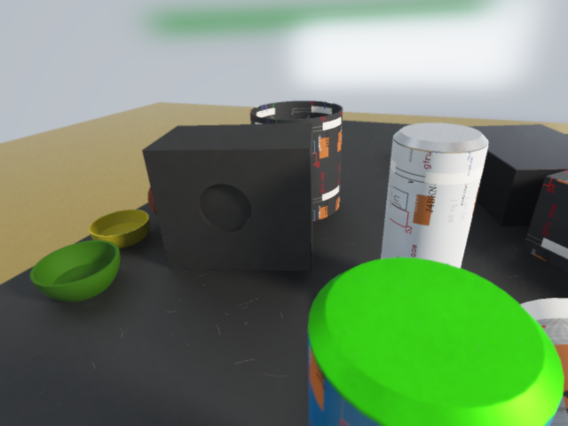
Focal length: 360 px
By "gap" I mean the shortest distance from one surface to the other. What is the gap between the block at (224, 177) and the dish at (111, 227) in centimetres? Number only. 4.3
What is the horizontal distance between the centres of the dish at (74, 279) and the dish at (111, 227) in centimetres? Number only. 8.1
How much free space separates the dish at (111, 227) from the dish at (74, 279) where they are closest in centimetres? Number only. 1.8
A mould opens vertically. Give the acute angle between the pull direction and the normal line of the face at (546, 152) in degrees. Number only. 0
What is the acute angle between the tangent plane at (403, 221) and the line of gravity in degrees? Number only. 0
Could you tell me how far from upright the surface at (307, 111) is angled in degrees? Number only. 0
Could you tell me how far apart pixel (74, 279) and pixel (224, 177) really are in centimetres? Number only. 16.5
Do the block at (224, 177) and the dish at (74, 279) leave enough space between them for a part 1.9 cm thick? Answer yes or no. Yes.
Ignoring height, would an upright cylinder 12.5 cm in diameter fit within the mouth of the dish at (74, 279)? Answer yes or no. No.
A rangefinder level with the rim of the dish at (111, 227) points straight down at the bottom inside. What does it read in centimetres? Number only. 1.4
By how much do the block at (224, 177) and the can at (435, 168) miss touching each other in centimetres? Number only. 6.1
